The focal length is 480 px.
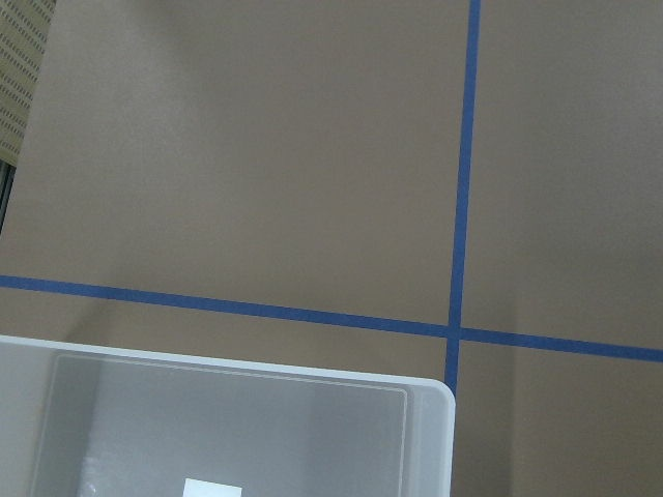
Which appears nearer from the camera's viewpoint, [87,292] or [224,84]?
[87,292]

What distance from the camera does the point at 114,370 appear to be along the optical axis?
39.1 centimetres

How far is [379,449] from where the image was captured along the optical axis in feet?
1.231

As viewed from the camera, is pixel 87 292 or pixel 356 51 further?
pixel 356 51

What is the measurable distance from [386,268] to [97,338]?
24.6cm

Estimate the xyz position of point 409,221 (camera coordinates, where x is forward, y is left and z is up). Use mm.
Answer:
(410, -66, 26)

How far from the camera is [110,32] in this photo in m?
0.451

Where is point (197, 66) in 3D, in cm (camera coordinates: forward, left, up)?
(44.2, 12.3, 17.0)

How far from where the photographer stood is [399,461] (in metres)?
0.373

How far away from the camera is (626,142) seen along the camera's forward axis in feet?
1.376

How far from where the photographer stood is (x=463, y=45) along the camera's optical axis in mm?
440

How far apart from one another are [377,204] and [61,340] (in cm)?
28.6

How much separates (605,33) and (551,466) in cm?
38.1

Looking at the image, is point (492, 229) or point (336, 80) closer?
point (492, 229)

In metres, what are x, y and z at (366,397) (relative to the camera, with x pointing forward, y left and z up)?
(0.383, -0.027, -0.116)

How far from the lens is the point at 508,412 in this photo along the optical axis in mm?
380

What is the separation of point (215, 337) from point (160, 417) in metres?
0.076

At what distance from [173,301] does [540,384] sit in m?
0.305

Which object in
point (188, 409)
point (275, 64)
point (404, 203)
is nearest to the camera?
point (188, 409)

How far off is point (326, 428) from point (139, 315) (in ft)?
0.588

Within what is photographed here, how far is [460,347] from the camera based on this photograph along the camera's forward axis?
0.390 m

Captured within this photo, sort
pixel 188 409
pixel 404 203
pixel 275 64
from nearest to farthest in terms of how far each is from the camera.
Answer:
pixel 188 409 < pixel 404 203 < pixel 275 64

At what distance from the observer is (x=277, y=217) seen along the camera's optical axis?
41.3 centimetres
